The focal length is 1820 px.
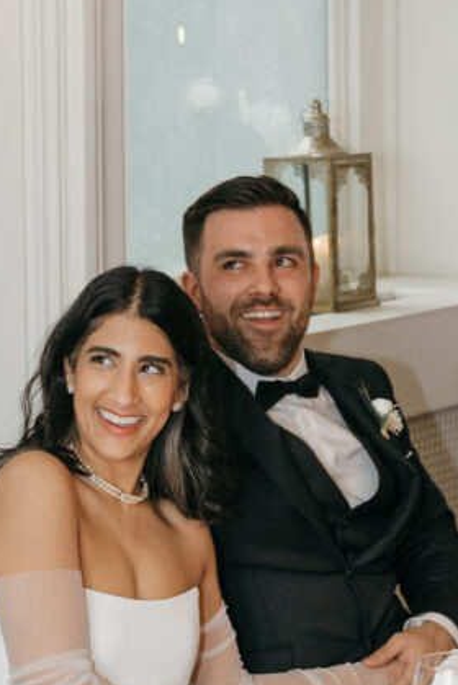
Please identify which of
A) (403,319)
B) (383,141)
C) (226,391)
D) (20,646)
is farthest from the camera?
(383,141)

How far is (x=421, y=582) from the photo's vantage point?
2.63 meters

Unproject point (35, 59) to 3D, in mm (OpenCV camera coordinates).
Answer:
(-288, -421, 2688)

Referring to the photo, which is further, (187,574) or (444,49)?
(444,49)

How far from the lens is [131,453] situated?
2144 millimetres

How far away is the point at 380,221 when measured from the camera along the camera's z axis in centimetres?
415

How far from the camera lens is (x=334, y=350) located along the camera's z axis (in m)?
3.27

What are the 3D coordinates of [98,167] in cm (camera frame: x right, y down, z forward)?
(-20, -26, 274)

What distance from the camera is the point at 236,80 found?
12.1 feet

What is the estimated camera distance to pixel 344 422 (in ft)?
8.77

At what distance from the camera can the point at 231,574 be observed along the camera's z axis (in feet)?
7.97

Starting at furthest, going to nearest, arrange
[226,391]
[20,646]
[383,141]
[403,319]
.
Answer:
[383,141] → [403,319] → [226,391] → [20,646]

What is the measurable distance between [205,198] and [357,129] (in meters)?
1.45

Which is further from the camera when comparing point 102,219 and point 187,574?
point 102,219

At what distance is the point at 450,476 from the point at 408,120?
854 mm

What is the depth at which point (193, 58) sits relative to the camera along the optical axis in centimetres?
357

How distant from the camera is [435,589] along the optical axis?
8.56 feet

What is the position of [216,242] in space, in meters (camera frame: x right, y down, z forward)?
(-0.02, -0.14, 2.62)

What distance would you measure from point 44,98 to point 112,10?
18cm

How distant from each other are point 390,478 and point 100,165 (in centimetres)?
64

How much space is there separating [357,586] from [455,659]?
104cm

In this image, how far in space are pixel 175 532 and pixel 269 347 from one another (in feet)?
1.53
